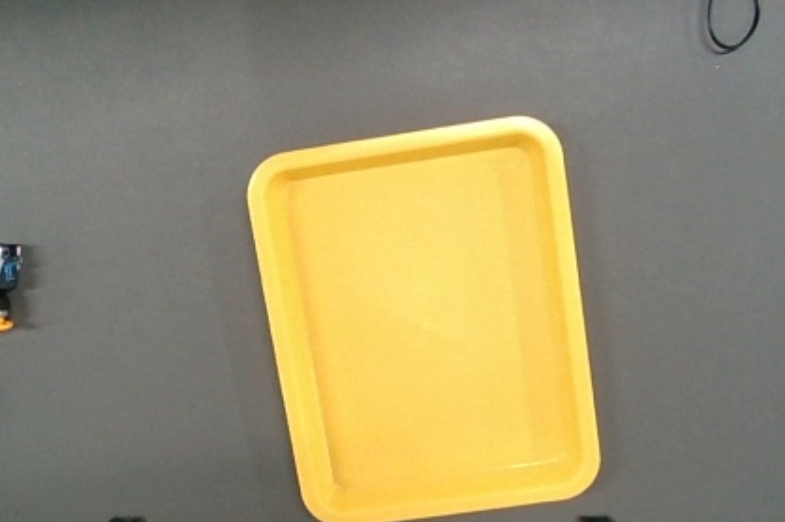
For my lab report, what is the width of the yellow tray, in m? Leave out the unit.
0.269
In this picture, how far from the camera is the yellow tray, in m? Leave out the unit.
0.651
